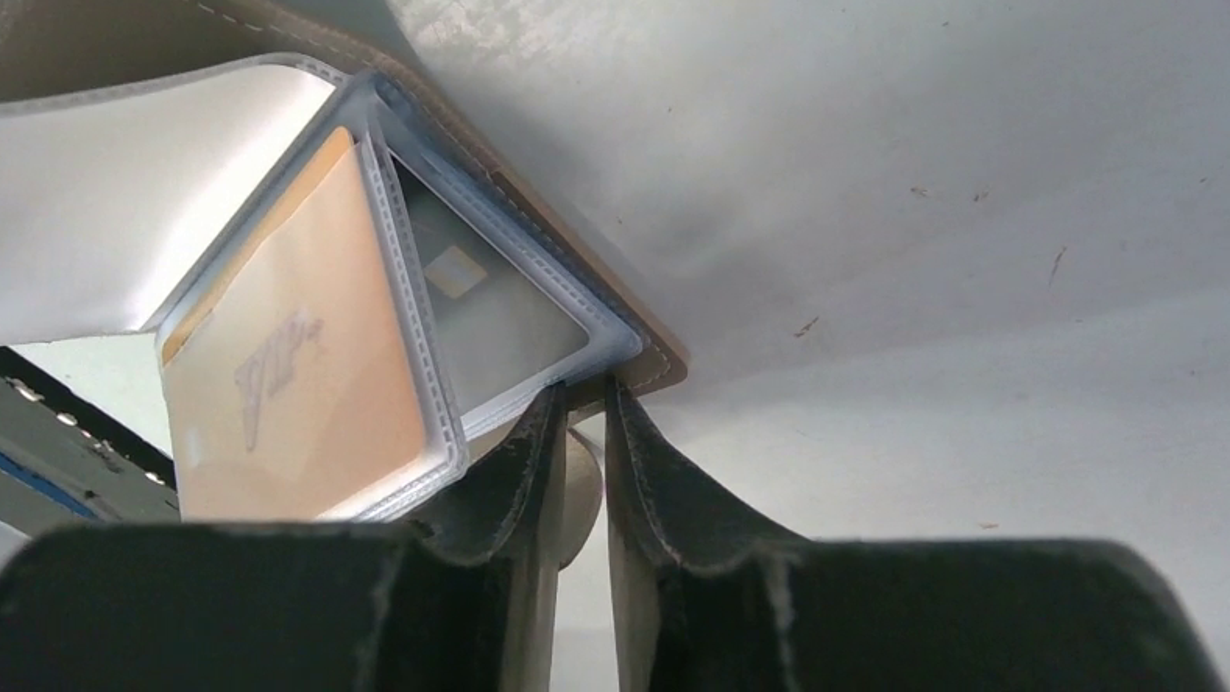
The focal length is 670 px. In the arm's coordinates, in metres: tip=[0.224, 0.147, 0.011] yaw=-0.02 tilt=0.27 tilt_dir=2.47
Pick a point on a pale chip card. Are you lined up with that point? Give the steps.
Pale chip card: pixel (493, 310)
Going straight down, the gripper lands at: (586, 383)
Gap right in the image ≈ -0.016 m
Gap up in the image ≈ 0.027 m
Image right, in the arm's axes = (cos(yaw), sin(yaw)) = (cos(-0.02), sin(-0.02)) = (1.000, -0.020)
Image up, in the arm's axes = (-sin(yaw), cos(yaw)) = (0.020, 1.000)
Move = gap right × image right + gap up × image up = -0.016 × (1.000, -0.020) + 0.027 × (0.020, 1.000) = (-0.015, 0.027) m
Target = tip + move = (0.224, 0.147) + (-0.015, 0.027) = (0.209, 0.174) m
Distance to move = √((-0.015)² + 0.027²) = 0.031 m
Lined up (within 0.02 m)? 0.031 ≥ 0.02, so no
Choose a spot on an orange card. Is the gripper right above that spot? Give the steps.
Orange card: pixel (306, 365)
Going straight down, the gripper lands at: (586, 383)
Gap right in the image ≈ -0.039 m
Gap up in the image ≈ 0.032 m
Image right, in the arm's axes = (cos(yaw), sin(yaw)) = (cos(-0.02), sin(-0.02)) = (1.000, -0.020)
Image up, in the arm's axes = (-sin(yaw), cos(yaw)) = (0.020, 1.000)
Move = gap right × image right + gap up × image up = -0.039 × (1.000, -0.020) + 0.032 × (0.020, 1.000) = (-0.038, 0.033) m
Target = tip + move = (0.224, 0.147) + (-0.038, 0.033) = (0.186, 0.180) m
Distance to move = √((-0.038)² + 0.033²) = 0.050 m
Lined up (within 0.02 m)? 0.050 ≥ 0.02, so no
